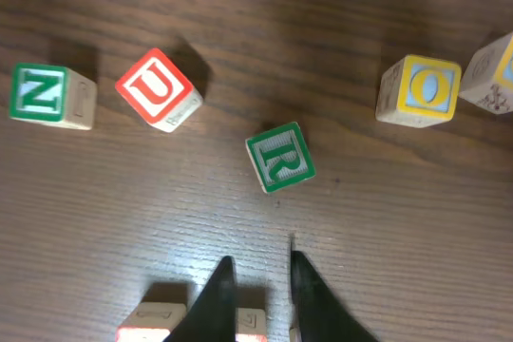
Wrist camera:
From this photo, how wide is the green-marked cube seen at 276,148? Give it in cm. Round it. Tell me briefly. The width across the green-marked cube seen at 276,148 works out to 3cm.
